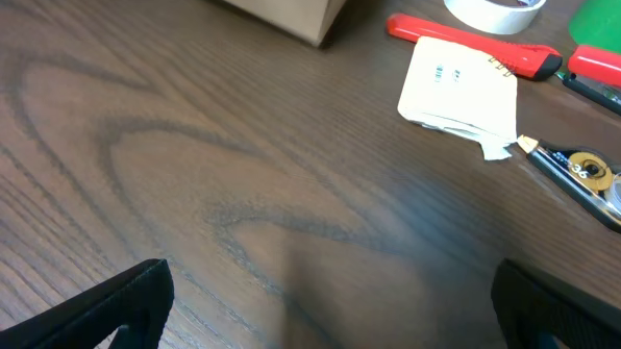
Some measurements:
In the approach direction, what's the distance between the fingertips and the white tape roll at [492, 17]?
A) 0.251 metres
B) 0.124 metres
A
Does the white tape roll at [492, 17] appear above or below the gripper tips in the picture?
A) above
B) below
A
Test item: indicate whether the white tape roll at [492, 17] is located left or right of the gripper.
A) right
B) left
A
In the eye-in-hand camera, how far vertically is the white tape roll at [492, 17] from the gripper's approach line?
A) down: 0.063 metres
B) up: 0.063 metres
B
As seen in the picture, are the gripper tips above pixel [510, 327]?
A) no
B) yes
B
